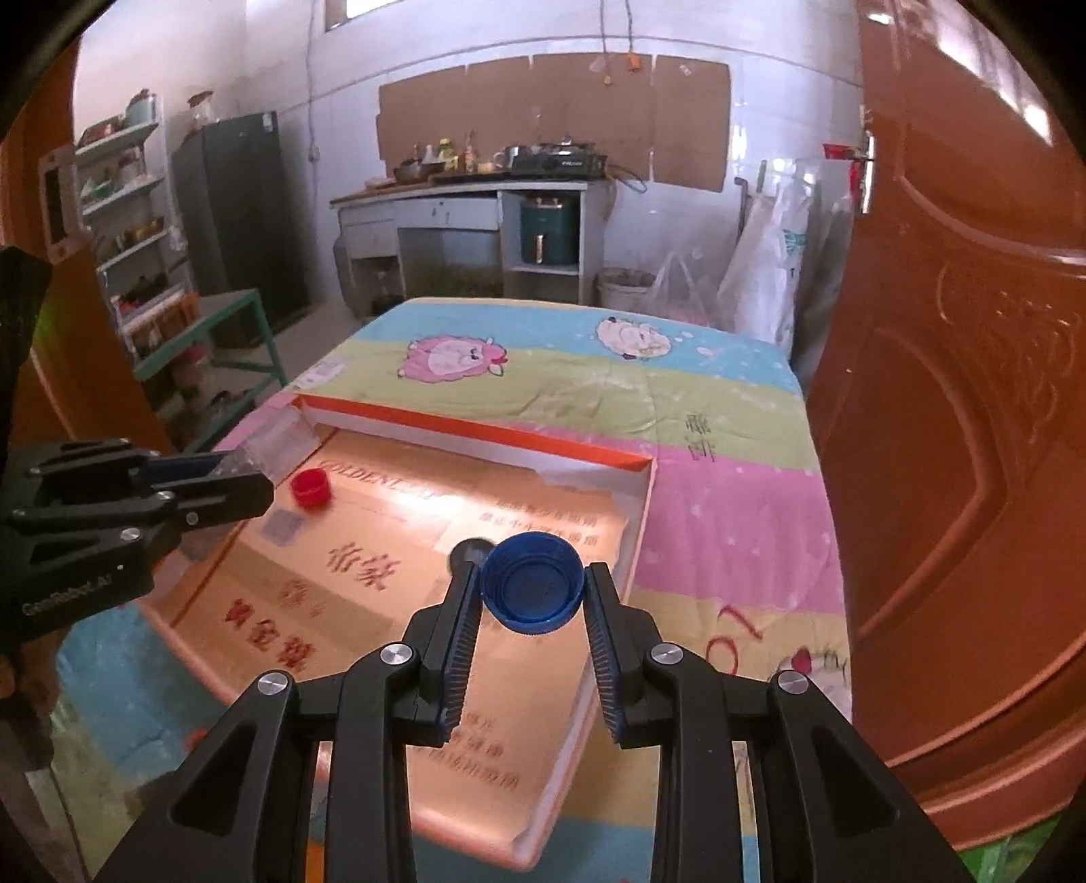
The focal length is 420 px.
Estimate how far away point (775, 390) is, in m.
0.373
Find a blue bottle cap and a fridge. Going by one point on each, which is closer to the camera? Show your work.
Blue bottle cap: pixel (533, 574), depth: about 12.1 cm
Fridge: pixel (243, 191), depth: about 159.8 cm
Compare the depths: 12.1 < 159.8
Closer to the camera: blue bottle cap
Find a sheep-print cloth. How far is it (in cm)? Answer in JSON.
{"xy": [737, 577], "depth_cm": 22.2}
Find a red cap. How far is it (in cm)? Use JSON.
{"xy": [311, 488], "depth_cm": 27.1}
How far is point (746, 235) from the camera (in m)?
1.123
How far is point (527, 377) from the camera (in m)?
0.387
